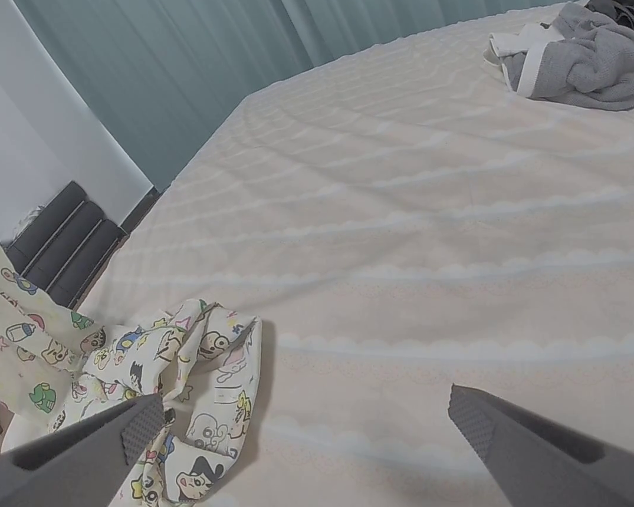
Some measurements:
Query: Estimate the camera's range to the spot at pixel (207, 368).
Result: 28 centimetres
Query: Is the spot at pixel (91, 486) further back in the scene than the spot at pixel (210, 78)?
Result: no
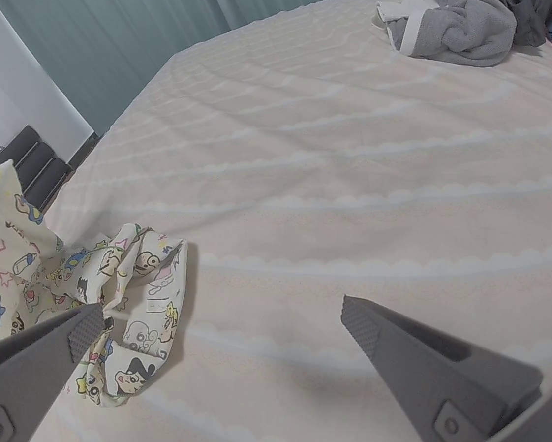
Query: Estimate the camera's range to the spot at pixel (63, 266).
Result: 28 centimetres
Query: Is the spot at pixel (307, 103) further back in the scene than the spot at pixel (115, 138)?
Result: no
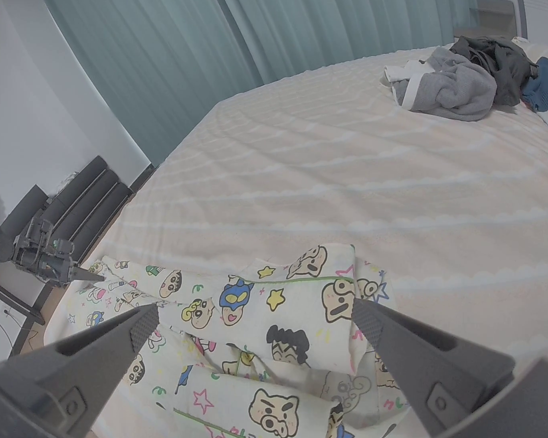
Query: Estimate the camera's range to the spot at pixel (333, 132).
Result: 43 centimetres
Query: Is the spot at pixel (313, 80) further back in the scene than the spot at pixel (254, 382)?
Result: yes
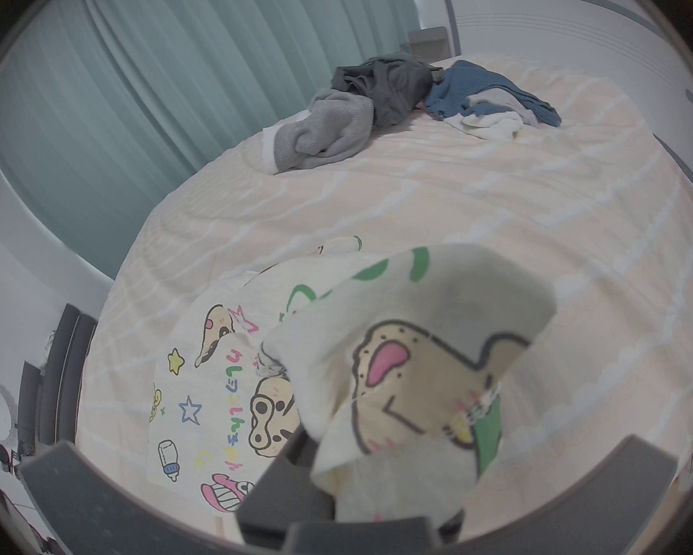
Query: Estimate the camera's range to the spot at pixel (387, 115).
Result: 30 centimetres
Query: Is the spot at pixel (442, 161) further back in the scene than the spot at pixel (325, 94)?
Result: no
